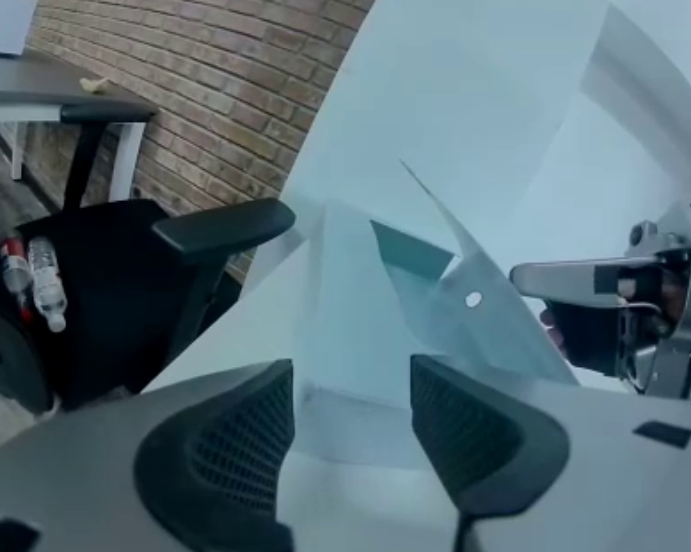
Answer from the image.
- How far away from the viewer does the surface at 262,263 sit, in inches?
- about 22.5 inches
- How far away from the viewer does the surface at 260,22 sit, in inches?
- about 20.2 inches
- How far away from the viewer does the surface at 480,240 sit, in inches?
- about 18.2 inches
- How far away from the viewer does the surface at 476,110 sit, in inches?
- about 14.8 inches
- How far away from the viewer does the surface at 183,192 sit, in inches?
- about 29.6 inches
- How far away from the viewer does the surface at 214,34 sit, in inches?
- about 21.3 inches
